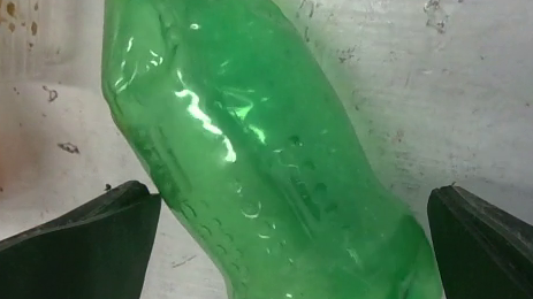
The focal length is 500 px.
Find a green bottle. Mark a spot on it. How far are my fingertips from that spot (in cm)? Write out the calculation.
Where the fingertips would meet: pixel (291, 193), depth ≈ 14.9 cm
Green bottle: pixel (228, 114), depth ≈ 12.6 cm
Forward = object depth - fingertip depth = 12.6 - 14.9 = -2.3 cm
Right of the fingertips ≈ -1.5 cm
Down from the fingertips ≈ -2.3 cm
Distance = √(forward² + right² + down²) = √((-2.3)² + (-1.5)² + (-2.3)²) = 3.6 cm
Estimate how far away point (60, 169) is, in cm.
21.7
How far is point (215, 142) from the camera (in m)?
0.126
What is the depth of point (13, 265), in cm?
8.3
